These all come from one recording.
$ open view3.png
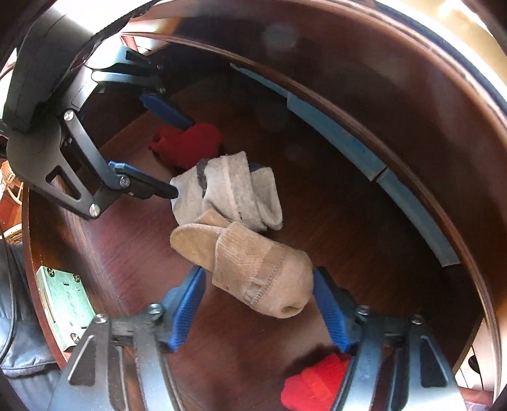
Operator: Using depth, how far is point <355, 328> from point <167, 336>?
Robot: Approx. 7.5 cm.
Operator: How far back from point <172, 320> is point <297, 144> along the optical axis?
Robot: Approx. 11.3 cm.
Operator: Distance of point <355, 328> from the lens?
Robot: Approx. 6.2 cm.
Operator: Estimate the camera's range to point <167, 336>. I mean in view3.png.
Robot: Approx. 5.8 cm.
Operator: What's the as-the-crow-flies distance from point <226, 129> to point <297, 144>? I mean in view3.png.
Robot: Approx. 7.1 cm.
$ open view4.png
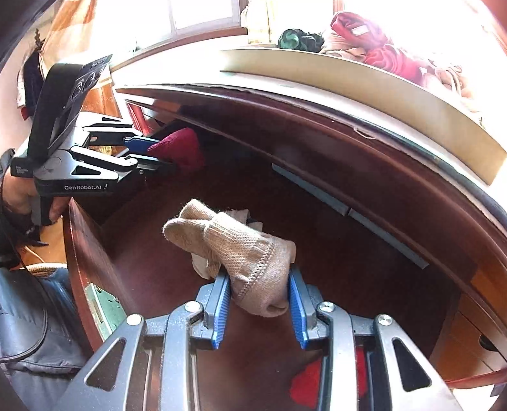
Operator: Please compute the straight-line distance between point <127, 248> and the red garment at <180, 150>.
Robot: Approx. 14.5 cm.
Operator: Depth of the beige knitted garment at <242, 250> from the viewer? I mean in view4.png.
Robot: Approx. 10.1 cm.
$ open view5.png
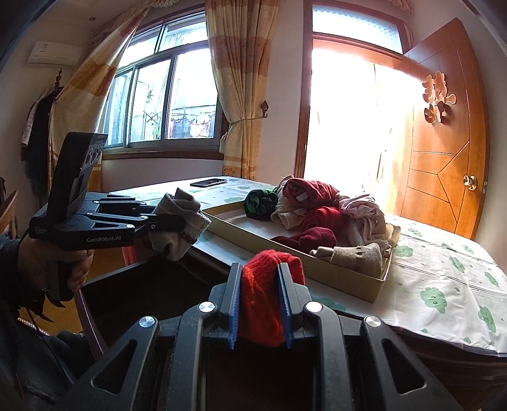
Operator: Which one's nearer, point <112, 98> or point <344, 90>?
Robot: Point <344, 90>.
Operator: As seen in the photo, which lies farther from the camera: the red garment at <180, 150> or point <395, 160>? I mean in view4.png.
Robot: The red garment at <180, 150>.
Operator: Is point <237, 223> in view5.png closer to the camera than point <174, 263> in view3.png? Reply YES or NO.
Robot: NO.
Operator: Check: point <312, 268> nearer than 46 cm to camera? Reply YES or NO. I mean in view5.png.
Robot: YES.
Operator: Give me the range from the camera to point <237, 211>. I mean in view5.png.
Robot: Approx. 41.1 cm.
